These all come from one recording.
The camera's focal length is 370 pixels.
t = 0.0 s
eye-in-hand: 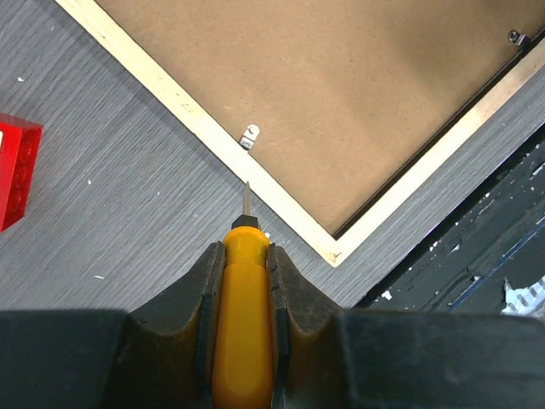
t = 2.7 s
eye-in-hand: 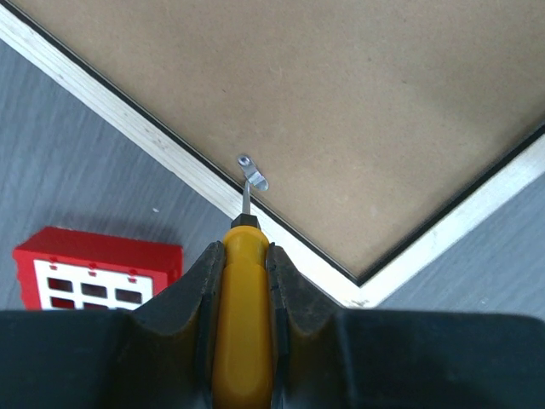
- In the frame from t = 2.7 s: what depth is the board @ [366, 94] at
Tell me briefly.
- The board @ [366, 94] is at a depth of 18.4 cm.
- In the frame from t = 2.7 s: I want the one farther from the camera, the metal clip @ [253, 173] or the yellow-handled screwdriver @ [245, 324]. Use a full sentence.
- Of the metal clip @ [253, 173] and the yellow-handled screwdriver @ [245, 324], the more remote from the camera is the metal clip.
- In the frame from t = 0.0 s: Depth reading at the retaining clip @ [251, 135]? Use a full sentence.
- From the lens, the retaining clip @ [251, 135] is about 24.6 cm away.
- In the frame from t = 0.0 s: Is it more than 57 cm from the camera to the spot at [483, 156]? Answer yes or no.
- no
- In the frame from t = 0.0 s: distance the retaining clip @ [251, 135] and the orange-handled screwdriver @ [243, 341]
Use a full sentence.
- The real-world distance between the retaining clip @ [251, 135] and the orange-handled screwdriver @ [243, 341] is approximately 17.3 cm.
